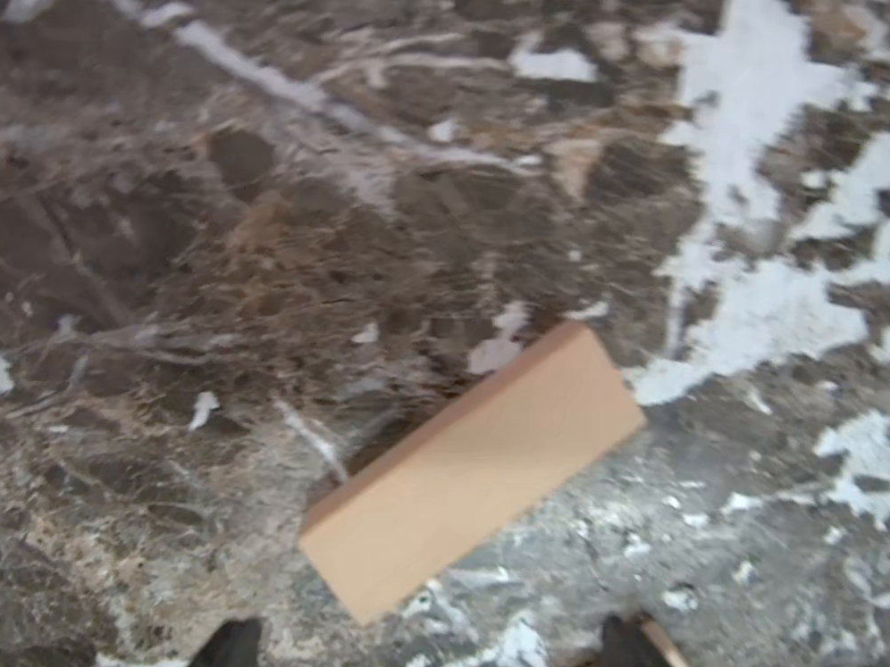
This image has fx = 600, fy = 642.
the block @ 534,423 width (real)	0.032 meters
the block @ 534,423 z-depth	0.150 meters
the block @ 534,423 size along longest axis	0.088 meters
